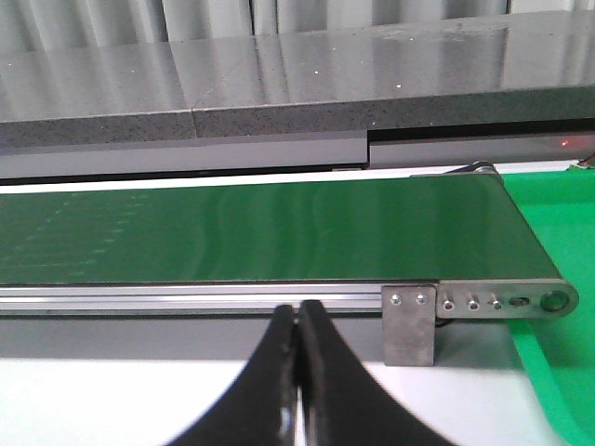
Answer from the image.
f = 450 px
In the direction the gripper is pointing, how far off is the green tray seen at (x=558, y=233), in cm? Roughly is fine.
29 centimetres or so.
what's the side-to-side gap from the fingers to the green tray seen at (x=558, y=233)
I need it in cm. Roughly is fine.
About 24 centimetres right.
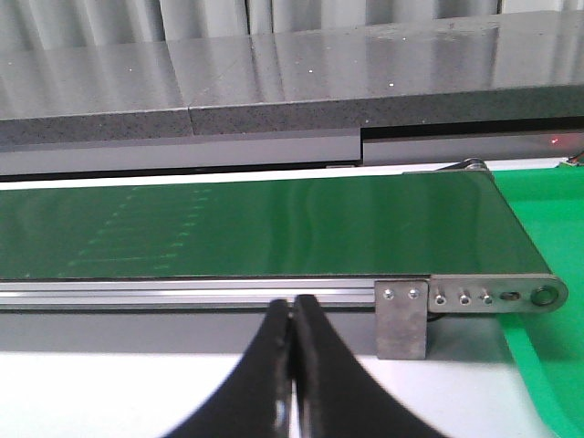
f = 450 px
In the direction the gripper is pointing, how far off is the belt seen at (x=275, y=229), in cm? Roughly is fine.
22 centimetres or so.
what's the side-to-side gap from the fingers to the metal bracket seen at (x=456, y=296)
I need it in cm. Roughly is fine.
About 10 centimetres right.
